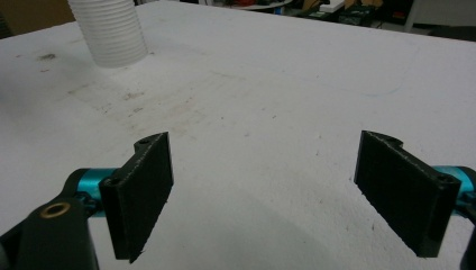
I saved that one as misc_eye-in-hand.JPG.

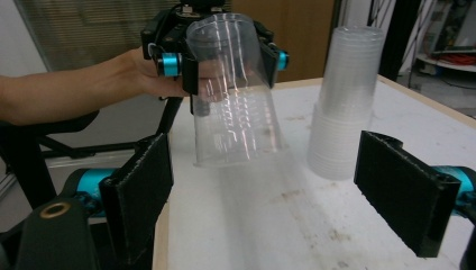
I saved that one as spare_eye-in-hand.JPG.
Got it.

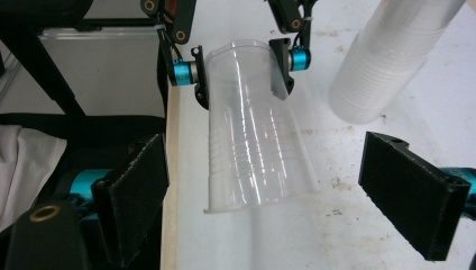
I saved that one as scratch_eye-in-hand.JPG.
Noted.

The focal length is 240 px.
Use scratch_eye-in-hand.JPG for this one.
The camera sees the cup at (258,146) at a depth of 12.7 centimetres.
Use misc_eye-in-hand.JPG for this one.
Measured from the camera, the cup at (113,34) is 28.7 centimetres away.
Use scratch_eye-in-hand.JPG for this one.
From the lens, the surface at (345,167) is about 27.3 centimetres away.
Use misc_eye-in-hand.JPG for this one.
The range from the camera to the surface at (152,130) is 20.2 centimetres.
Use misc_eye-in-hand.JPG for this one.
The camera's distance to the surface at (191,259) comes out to 12.1 centimetres.
